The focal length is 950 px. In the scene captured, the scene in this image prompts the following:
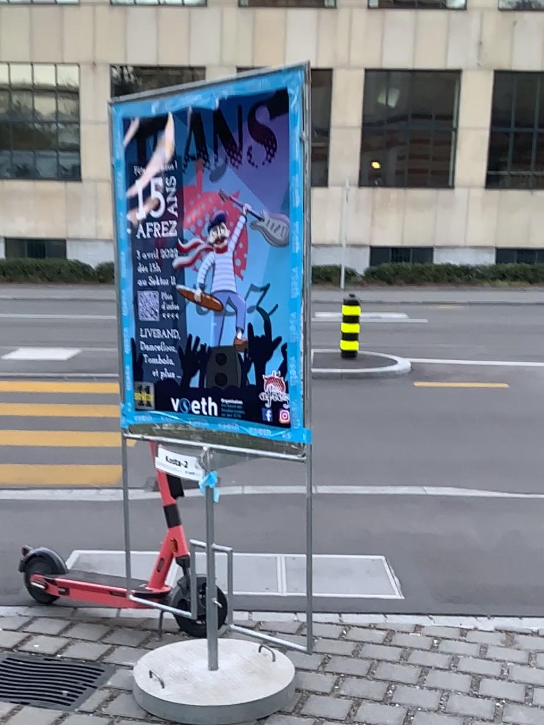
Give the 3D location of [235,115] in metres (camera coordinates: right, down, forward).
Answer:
(-0.13, -0.84, 3.29)

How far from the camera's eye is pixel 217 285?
3406mm

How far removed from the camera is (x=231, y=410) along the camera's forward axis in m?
3.42

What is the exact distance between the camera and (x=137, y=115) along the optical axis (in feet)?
11.7

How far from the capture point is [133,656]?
12.5 ft

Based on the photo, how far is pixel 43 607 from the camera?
174 inches

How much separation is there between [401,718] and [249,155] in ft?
6.66

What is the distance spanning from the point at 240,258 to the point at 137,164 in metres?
0.61

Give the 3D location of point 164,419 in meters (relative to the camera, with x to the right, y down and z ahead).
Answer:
(-0.41, 0.22, 3.62)

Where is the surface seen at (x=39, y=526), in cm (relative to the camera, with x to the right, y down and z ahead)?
(-114, 80, 455)

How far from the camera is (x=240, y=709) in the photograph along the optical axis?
129 inches

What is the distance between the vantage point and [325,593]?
4641mm

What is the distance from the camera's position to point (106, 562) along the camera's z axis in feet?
14.9

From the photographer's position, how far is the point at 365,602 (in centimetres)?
454
